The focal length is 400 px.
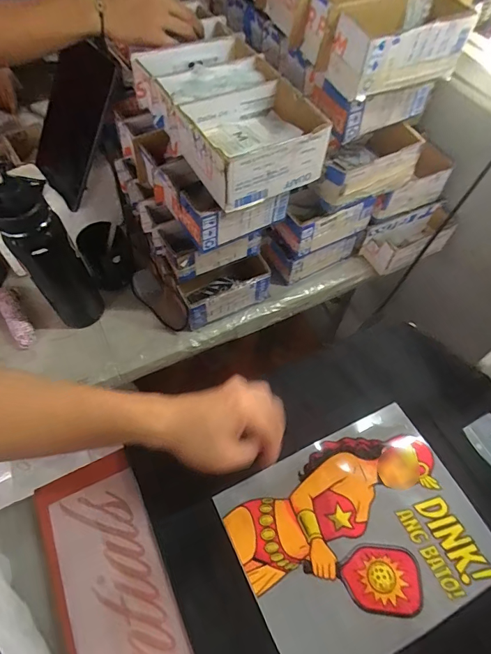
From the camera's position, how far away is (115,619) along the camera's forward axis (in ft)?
1.255

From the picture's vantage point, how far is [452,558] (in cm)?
41.2

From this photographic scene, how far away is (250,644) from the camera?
37.4cm

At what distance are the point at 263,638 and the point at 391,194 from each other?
647 millimetres

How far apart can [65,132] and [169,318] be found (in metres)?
0.523

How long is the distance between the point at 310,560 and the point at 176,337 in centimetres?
40.8

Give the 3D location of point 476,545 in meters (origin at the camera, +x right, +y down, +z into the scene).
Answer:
(0.244, 0.231, 0.418)

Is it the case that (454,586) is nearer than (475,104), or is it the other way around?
(454,586)

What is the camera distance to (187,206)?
1.777 ft

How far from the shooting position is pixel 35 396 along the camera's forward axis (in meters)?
0.353

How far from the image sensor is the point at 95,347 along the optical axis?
69.0cm

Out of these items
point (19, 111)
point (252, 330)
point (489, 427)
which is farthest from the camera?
point (19, 111)

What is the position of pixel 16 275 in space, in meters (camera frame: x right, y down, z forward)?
(-0.443, -0.100, 0.764)

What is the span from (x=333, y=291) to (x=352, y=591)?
51.3 cm

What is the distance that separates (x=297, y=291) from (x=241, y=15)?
1.655ft

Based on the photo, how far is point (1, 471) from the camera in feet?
2.824

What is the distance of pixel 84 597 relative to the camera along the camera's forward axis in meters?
0.392

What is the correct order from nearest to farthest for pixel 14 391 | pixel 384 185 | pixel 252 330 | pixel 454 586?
pixel 14 391, pixel 454 586, pixel 384 185, pixel 252 330

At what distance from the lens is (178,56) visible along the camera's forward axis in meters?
0.573

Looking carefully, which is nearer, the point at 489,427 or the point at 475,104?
the point at 489,427

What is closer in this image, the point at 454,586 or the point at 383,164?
the point at 454,586

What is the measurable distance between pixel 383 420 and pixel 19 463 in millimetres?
795

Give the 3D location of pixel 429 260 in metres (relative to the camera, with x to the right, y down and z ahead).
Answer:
(0.402, -0.146, 0.864)
